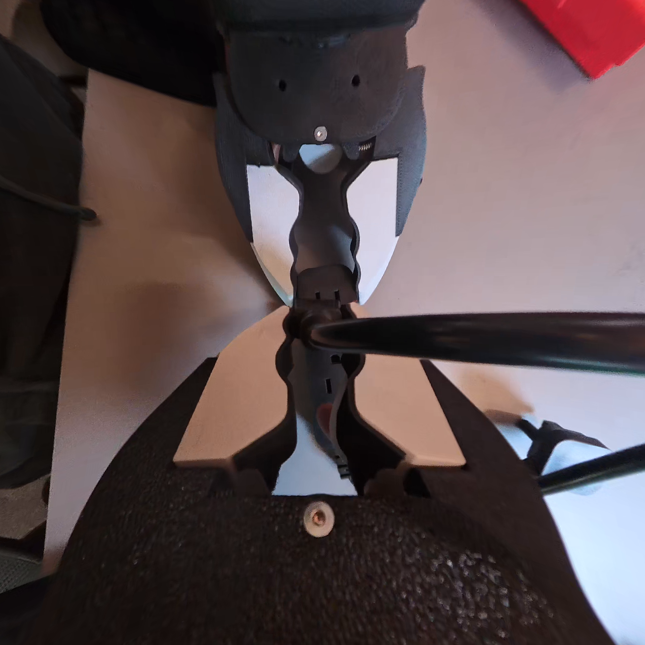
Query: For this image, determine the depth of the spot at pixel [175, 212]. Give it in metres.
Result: The camera is 0.210m from the spot at pixel [175, 212].
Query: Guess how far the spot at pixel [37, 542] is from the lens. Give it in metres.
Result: Roughly 0.248m.
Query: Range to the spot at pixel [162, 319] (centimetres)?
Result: The camera is 20.3cm from the spot at pixel [162, 319].
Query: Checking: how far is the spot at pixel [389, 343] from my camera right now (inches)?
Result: Its depth is about 2.2in.
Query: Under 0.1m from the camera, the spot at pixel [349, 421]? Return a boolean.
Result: true
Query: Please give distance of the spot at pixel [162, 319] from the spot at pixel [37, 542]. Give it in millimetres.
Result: That's roughly 252mm.
